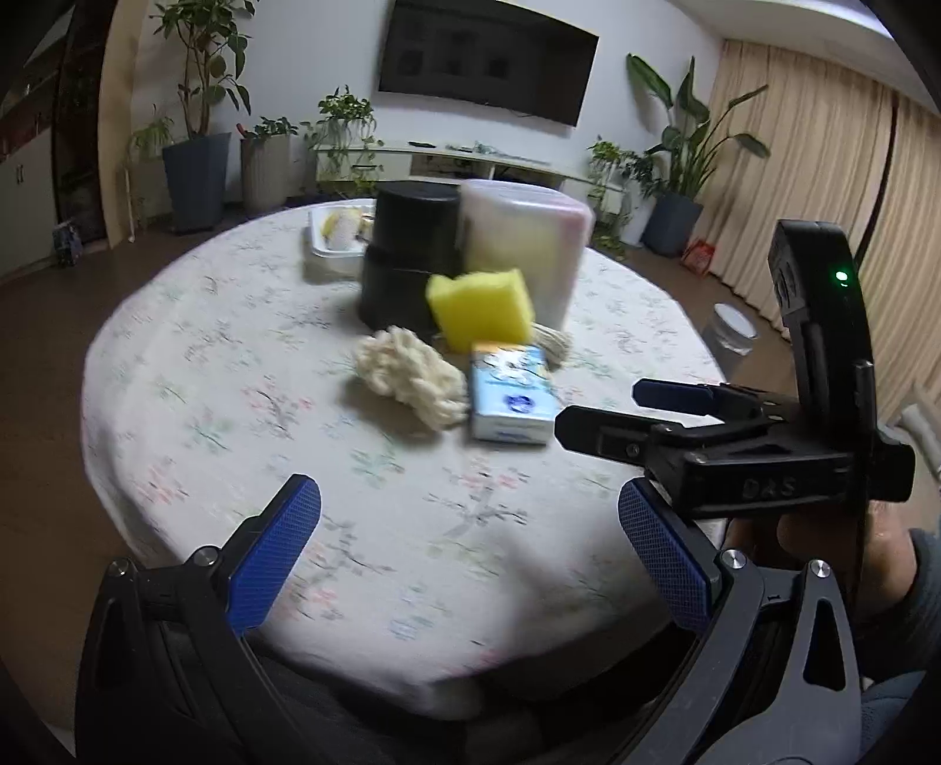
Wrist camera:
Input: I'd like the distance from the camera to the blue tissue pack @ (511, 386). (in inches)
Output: roughly 9.0 inches
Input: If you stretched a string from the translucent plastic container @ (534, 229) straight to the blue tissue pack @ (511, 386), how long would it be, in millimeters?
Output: roughly 125 millimeters
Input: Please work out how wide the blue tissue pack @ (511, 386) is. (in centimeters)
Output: roughly 5.5 centimeters
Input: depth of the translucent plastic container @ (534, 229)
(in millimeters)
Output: roughly 261 millimeters
